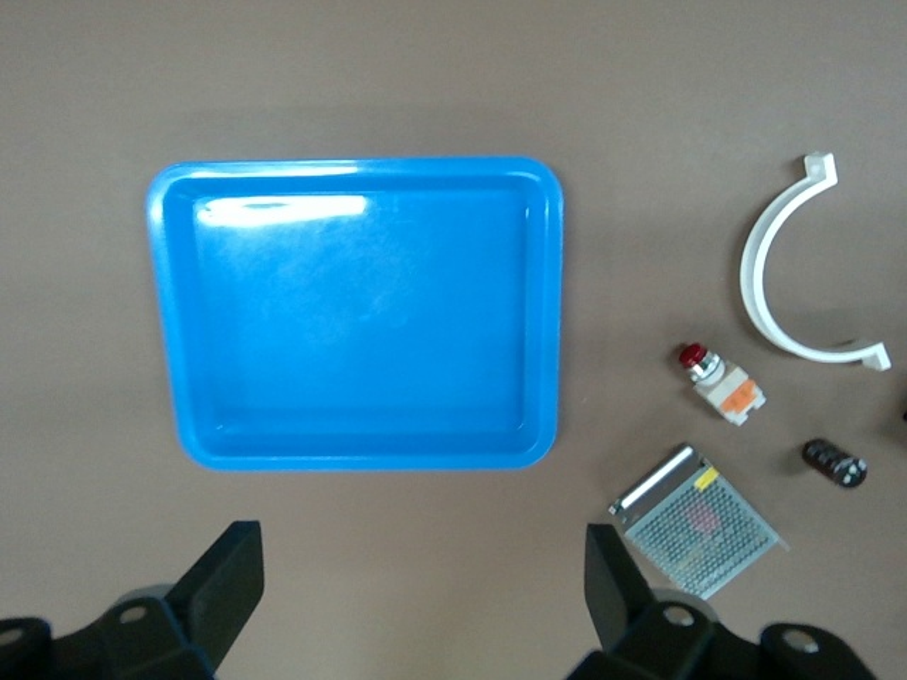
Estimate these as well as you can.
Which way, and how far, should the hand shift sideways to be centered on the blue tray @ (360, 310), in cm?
Looks like 7.6cm to the left.
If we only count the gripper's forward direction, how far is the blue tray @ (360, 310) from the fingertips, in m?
About 0.327m along the axis.
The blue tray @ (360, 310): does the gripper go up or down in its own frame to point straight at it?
Go up.
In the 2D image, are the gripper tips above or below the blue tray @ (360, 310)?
The gripper tips appear below the blue tray @ (360, 310) in the 2D image.
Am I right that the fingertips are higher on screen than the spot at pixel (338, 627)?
Yes.
